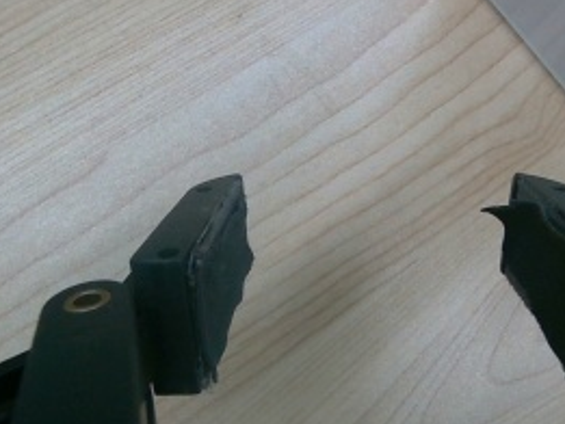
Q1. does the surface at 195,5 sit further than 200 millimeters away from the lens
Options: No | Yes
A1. No

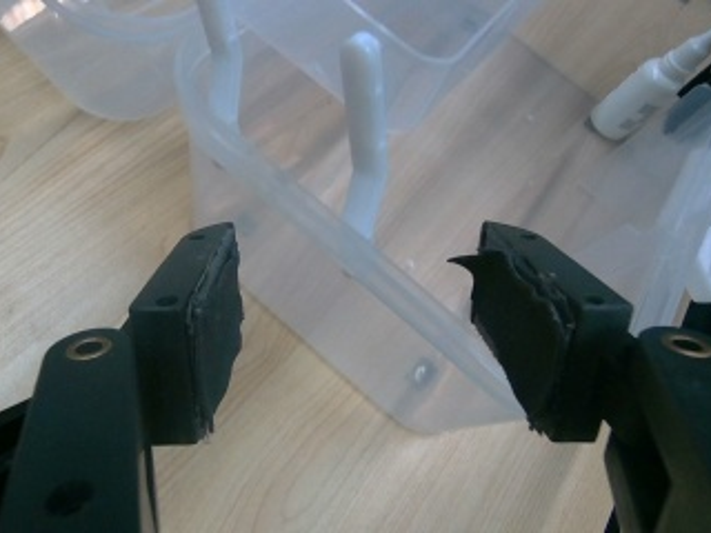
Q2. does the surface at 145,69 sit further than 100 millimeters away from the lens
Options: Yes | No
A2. Yes

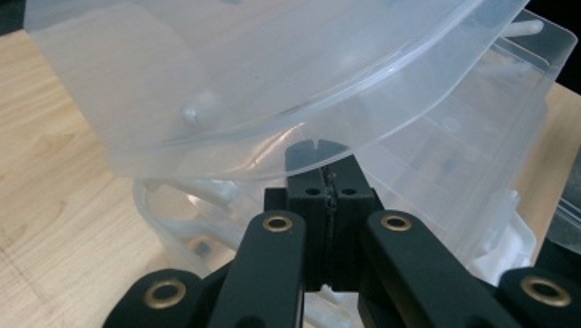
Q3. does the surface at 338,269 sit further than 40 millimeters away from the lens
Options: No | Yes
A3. Yes

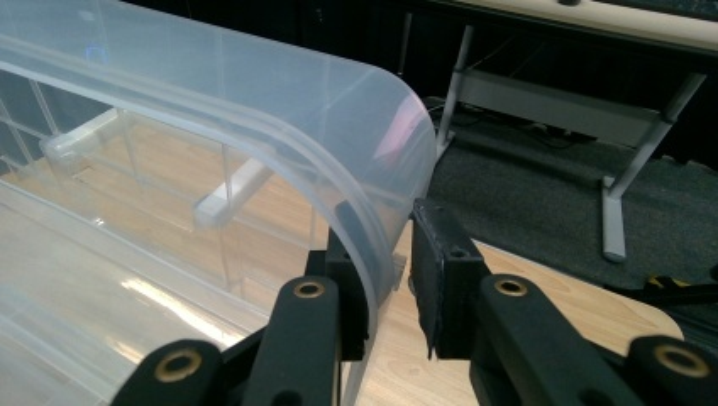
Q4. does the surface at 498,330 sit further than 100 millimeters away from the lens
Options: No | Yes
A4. No

